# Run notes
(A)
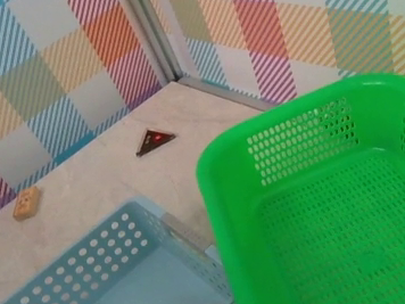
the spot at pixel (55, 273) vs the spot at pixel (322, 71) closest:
The spot at pixel (55, 273).
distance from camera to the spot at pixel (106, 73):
88.1 centimeters.
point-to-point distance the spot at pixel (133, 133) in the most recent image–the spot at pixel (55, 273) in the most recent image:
34.7 centimeters.
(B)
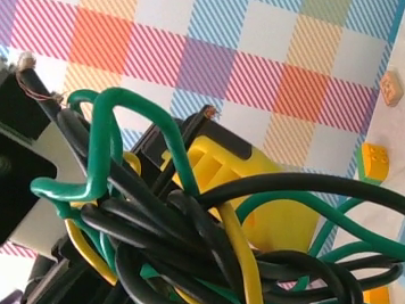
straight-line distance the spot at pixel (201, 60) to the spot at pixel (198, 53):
1.2 centimeters.
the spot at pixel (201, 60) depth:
76.5 centimeters.
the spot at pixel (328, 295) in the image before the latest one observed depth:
42.9 centimeters.
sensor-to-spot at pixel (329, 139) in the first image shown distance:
54.9 centimeters.
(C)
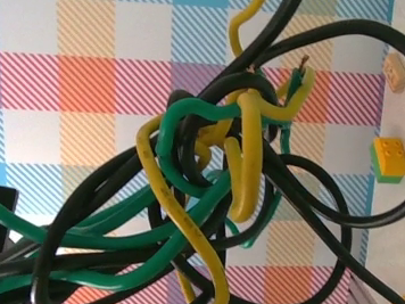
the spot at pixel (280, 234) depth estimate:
77.7 centimeters.
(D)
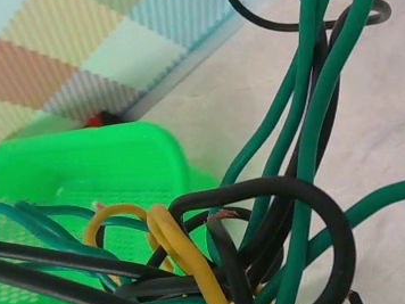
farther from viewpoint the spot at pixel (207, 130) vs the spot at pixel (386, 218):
The spot at pixel (207, 130).
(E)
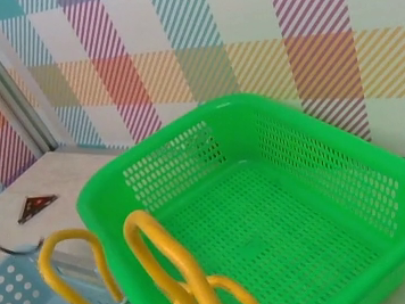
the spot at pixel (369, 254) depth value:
43.7 centimeters.
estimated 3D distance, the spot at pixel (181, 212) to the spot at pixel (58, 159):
37.5 centimeters.
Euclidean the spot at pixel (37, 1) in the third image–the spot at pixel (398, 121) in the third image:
57.0 centimeters.
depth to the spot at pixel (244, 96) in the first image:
79.5 centimeters.
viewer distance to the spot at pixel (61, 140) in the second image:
17.4 centimeters.
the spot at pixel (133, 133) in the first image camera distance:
80.3 centimeters.
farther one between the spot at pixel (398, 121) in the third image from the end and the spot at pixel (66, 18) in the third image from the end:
The spot at pixel (66, 18) in the third image from the end.
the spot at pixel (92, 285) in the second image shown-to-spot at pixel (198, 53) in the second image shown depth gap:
57.4 centimeters.
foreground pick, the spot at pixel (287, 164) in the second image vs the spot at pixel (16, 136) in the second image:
The spot at pixel (16, 136) in the second image.
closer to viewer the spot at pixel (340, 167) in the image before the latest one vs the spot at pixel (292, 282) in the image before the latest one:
The spot at pixel (292, 282) in the image before the latest one.
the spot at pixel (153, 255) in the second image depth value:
10.3 centimeters.
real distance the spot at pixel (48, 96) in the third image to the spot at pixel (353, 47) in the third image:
49.8 centimeters.
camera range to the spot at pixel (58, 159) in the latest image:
88.7 centimeters.
